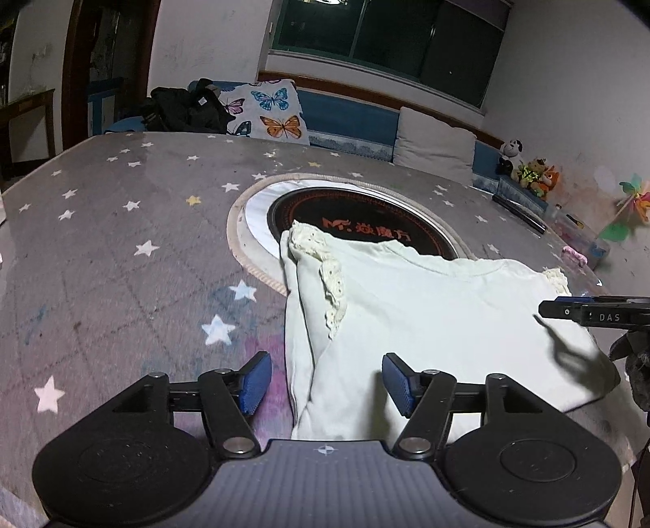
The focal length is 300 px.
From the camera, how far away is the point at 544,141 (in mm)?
1618

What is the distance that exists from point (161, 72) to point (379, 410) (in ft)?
7.511

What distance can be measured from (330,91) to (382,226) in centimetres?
195.6

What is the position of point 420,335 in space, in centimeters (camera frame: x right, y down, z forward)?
(7.0, 3.8, 22.0)

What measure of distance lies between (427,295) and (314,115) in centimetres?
175.5

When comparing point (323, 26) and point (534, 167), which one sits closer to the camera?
point (534, 167)

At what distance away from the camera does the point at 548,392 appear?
0.200 metres

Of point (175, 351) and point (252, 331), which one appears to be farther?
point (252, 331)

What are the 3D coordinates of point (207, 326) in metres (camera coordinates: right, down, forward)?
(-0.081, 0.027, 0.189)

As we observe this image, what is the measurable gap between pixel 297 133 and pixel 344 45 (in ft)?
4.511

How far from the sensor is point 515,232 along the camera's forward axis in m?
0.508

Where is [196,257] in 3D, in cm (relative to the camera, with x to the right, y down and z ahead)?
(-11.3, -2.4, 24.0)

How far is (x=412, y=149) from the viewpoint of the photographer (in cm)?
171.1

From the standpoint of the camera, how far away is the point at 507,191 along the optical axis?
1.830 m

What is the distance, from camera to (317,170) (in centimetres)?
47.6

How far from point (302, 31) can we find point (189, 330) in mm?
2783

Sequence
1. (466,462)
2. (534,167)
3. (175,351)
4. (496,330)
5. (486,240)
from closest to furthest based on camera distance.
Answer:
(466,462) → (175,351) → (496,330) → (486,240) → (534,167)

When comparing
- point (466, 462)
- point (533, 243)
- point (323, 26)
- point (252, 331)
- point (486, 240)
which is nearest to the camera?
point (466, 462)

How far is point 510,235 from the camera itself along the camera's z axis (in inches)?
18.88

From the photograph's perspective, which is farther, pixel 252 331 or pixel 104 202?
pixel 104 202

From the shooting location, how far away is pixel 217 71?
1.516 meters

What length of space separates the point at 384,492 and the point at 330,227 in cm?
31.2

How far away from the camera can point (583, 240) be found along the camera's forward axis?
115.8 centimetres
